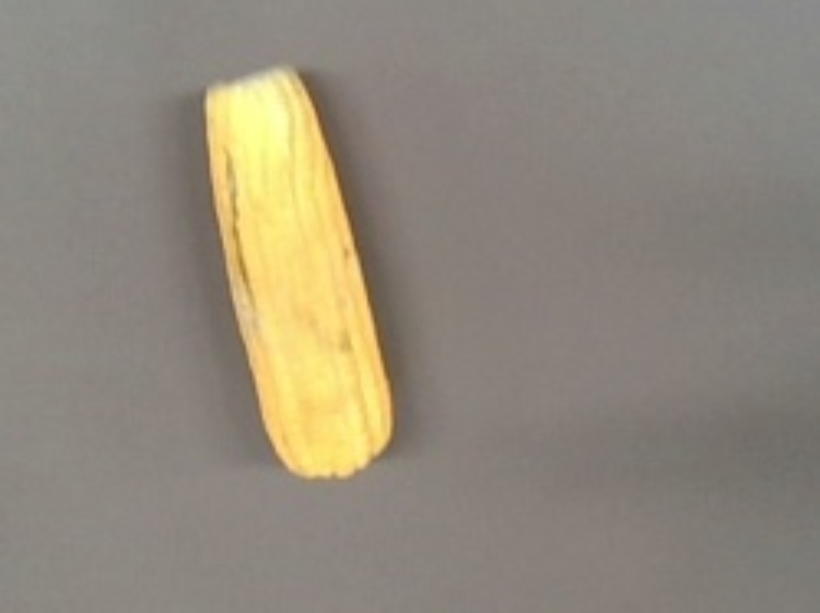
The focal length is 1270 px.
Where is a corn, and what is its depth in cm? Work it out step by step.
Position in the image: (300, 273)
Edge pixels: (246, 79), (345, 477)
Apparent span = √((345 - 246)² + (477 - 79)²) = 410 px
True span ≈ 15.2 cm
Distance from the camera = focal length × true span / apparent span = 1270 × 15.2 / 410 = 47.1 cm
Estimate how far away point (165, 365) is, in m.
0.518
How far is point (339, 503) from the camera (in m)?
0.536
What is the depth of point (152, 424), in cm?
52.6
